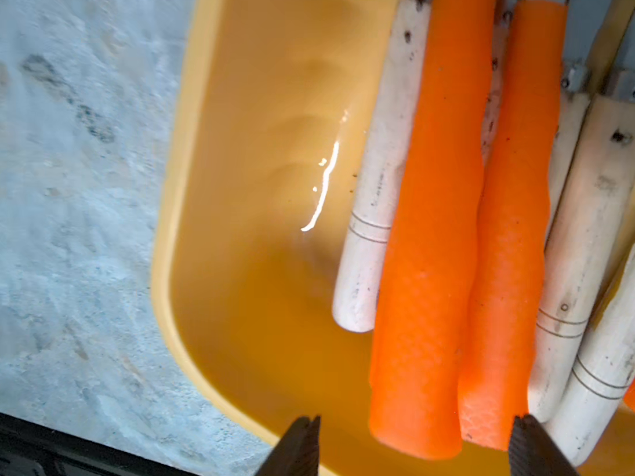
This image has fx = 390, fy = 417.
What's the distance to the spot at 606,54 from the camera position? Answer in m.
Approximately 0.112 metres.
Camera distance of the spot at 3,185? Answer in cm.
Roughly 29.2 centimetres.
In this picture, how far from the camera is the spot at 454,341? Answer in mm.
Somewhere near 124 millimetres.
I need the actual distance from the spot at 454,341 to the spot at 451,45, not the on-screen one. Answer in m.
It comes to 0.087 metres.
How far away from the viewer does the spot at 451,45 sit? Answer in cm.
I'd estimate 10.9 centimetres.
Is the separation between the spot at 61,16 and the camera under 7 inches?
no
